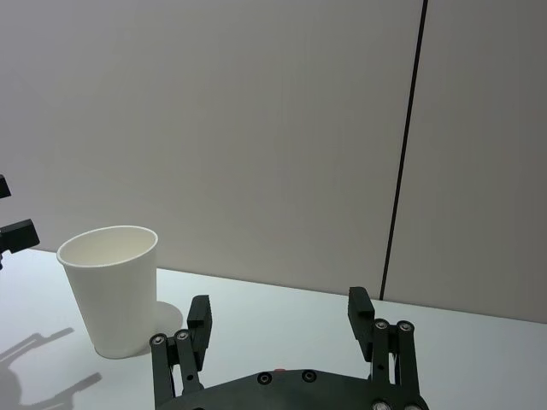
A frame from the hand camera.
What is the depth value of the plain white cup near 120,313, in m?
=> 0.311 meters
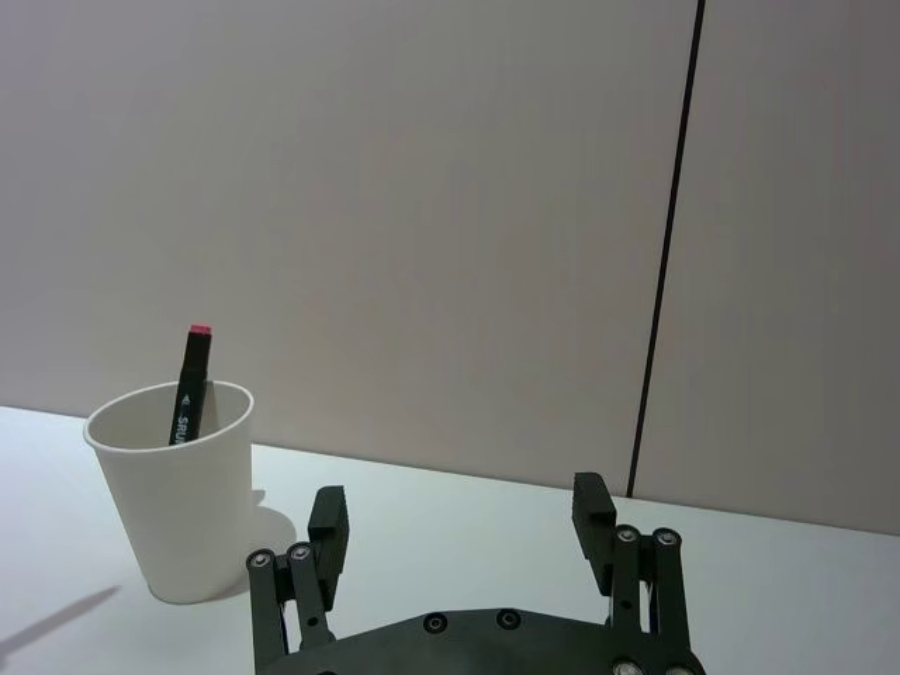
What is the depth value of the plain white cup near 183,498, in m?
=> 0.299 meters
